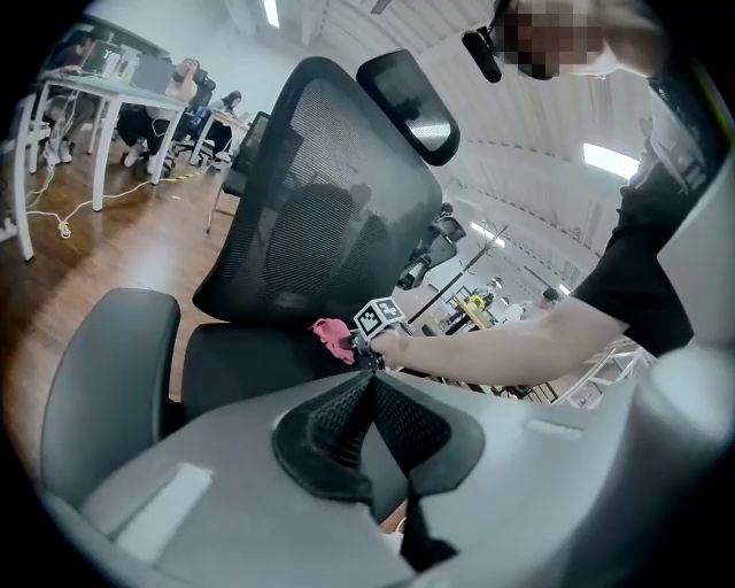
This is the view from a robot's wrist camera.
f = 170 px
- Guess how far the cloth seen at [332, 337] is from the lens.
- Approx. 43.0 centimetres.
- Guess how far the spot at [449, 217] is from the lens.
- Approx. 124.9 centimetres.
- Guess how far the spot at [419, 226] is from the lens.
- Approx. 42.0 centimetres.
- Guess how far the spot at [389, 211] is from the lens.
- Approx. 35.3 centimetres.
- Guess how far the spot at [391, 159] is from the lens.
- Approx. 30.2 centimetres.
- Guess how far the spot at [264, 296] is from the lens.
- Approx. 29.5 centimetres.
